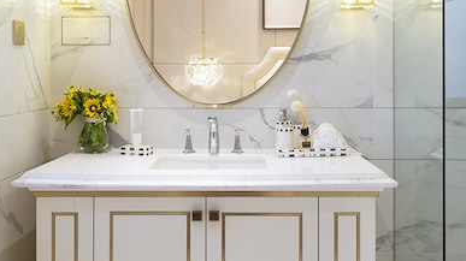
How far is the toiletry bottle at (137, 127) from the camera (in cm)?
228.9
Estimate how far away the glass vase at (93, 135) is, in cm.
225.4
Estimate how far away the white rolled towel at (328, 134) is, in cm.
220.5
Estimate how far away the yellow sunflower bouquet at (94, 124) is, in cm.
224.8
